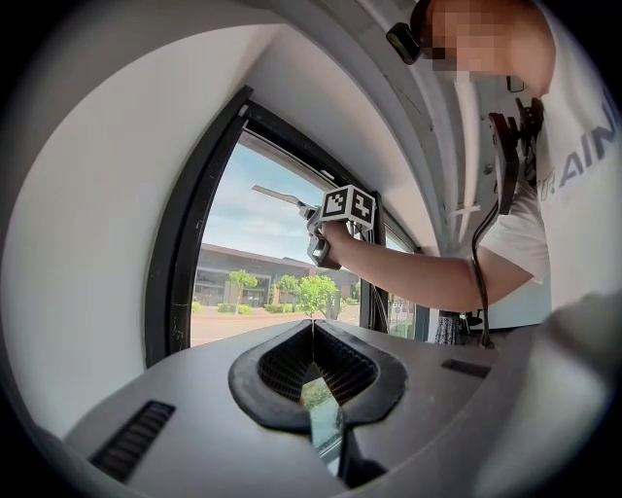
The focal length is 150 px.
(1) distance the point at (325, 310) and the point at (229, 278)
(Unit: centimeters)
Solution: 41.2
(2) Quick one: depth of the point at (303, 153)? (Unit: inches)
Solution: 19.8
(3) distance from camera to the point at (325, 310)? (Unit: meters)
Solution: 0.610
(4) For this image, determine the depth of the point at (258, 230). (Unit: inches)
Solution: 18.2
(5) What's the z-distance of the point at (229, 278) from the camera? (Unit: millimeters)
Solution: 383
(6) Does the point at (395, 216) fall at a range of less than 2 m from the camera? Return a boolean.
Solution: True
